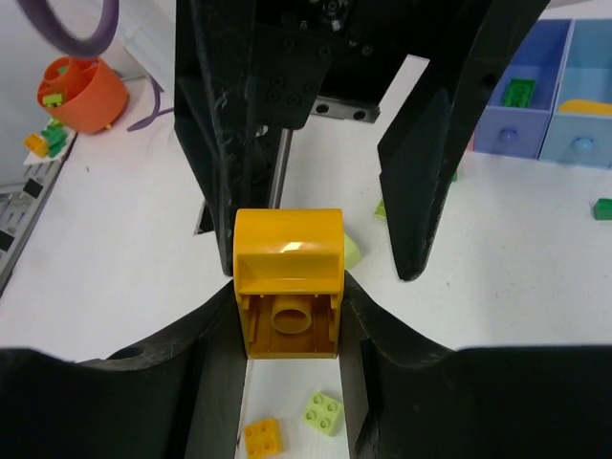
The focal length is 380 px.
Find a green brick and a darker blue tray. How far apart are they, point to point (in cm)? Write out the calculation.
Green brick: pixel (517, 93), depth ≈ 49.7 cm
Darker blue tray: pixel (536, 97), depth ≈ 49.6 cm
Gap in the image plane ≈ 2.6 cm
Depth gap = 49.7 - 49.6 = 0.1 cm
Distance = sqrt(gap in the image plane^2 + depth gap^2) = sqrt(2.6^2 + 0.1^2) = 2.6 cm
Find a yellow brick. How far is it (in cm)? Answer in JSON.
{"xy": [287, 277], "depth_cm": 11.5}
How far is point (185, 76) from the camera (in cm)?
14.6
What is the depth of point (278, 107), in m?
0.17
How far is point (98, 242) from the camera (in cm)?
60.9
